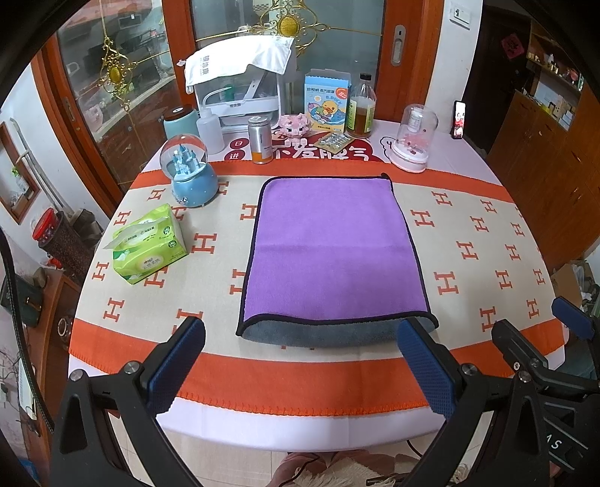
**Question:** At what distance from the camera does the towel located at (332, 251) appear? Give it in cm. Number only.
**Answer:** 37.9

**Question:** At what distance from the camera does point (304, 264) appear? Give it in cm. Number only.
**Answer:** 36.7

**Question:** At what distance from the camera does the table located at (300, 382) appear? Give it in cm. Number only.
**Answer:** 27.3

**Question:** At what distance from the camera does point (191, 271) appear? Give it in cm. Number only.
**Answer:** 36.5

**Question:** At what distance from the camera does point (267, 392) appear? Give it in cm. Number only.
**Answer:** 26.5

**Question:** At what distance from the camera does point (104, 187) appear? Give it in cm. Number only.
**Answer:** 92.6

